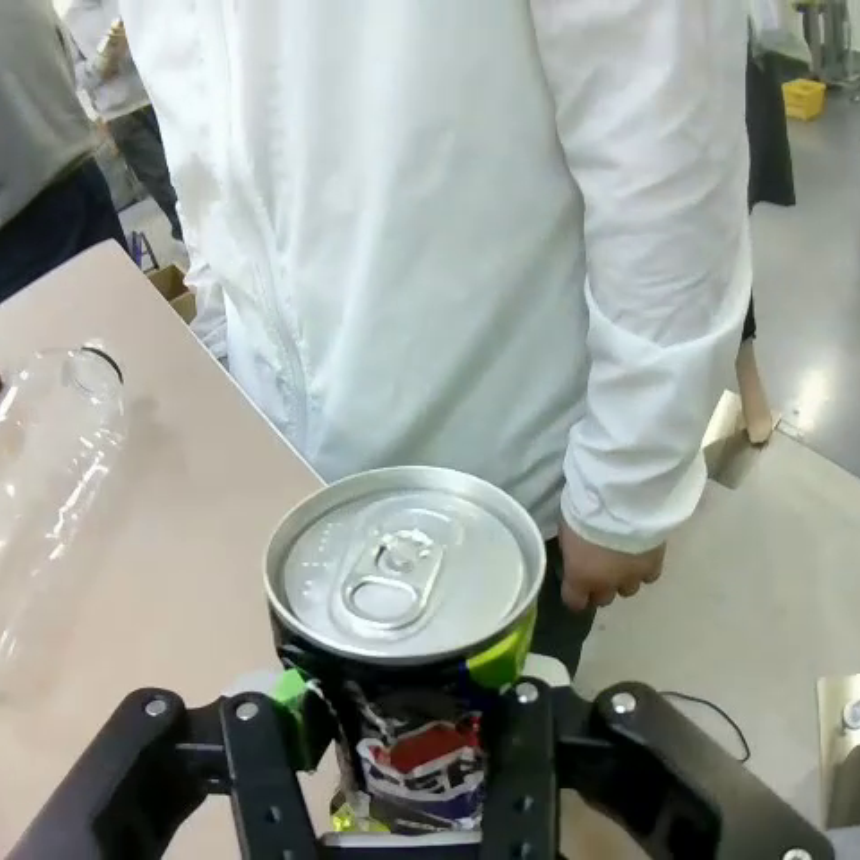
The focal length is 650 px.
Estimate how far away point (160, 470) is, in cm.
36.3
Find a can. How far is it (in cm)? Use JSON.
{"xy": [404, 572], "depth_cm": 11.0}
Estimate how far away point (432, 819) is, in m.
0.112
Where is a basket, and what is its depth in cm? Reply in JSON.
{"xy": [810, 97], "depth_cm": 269.2}
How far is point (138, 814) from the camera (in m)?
0.083
